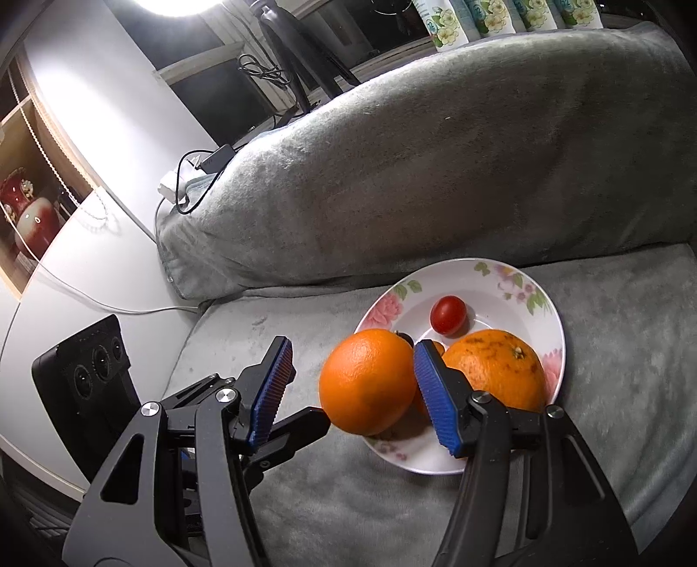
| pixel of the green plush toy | no green plush toy in view |
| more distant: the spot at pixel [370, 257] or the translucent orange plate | no translucent orange plate in this image |
